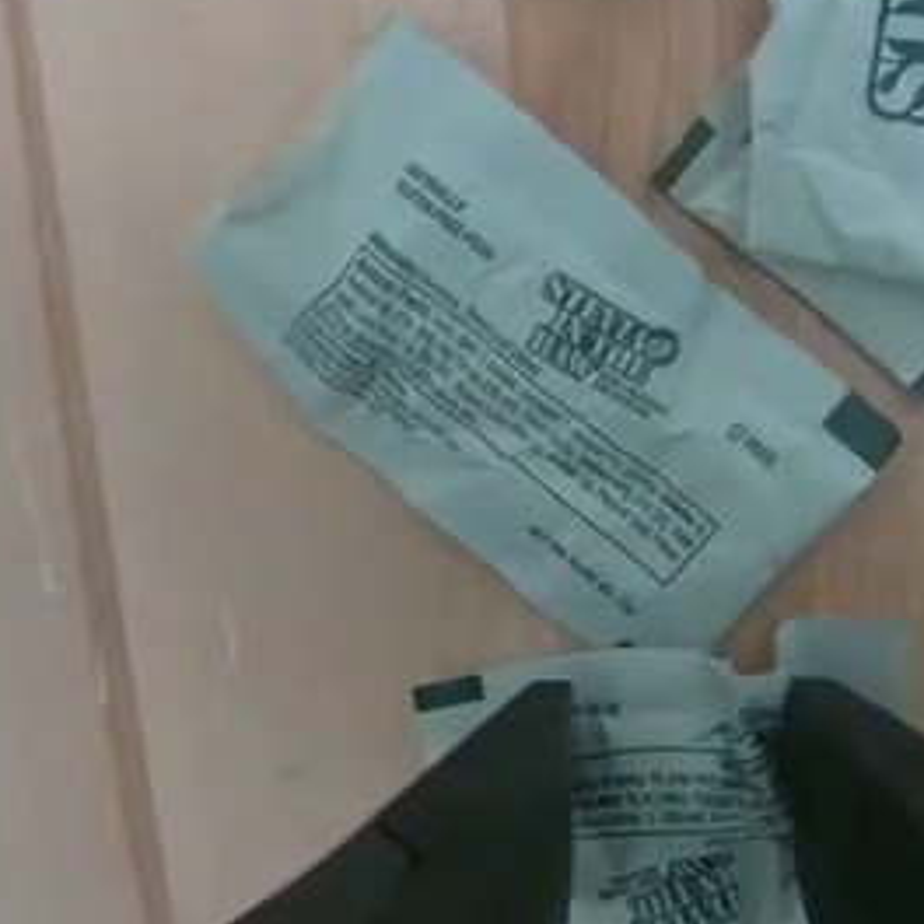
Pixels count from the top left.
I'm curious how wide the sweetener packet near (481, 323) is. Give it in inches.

1.3 inches

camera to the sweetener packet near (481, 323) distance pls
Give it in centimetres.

10.3 centimetres

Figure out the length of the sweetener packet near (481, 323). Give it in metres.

0.059 metres

